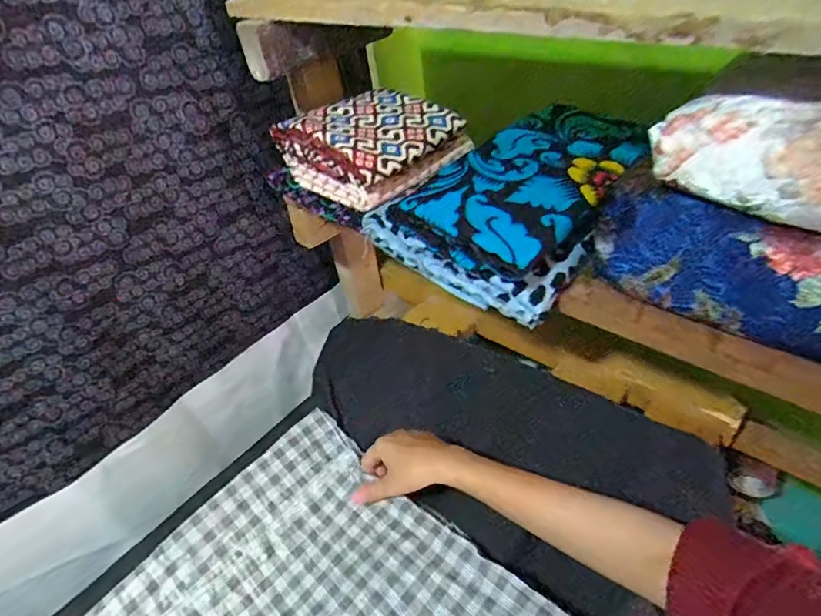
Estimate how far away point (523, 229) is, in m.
0.46
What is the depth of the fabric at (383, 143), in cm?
57.6
